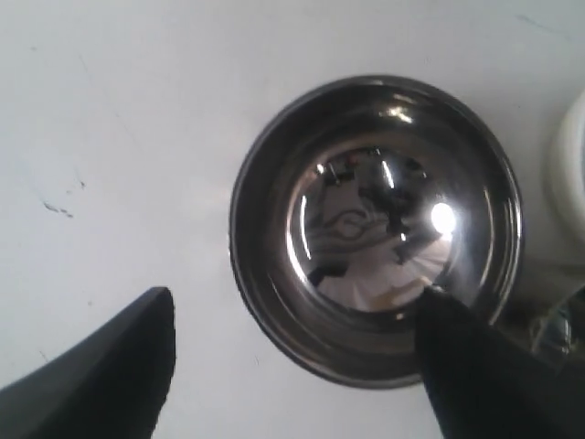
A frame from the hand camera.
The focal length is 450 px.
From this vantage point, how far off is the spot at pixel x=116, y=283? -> 22.3 cm
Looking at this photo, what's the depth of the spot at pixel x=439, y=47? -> 24.9 cm
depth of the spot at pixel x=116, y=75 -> 22.8 cm
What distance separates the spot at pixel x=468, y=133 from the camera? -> 17.8 cm
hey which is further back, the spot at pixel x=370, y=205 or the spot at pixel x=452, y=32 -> the spot at pixel x=452, y=32
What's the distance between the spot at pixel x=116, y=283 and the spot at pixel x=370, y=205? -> 13.0 cm
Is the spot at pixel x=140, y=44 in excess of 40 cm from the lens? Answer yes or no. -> no
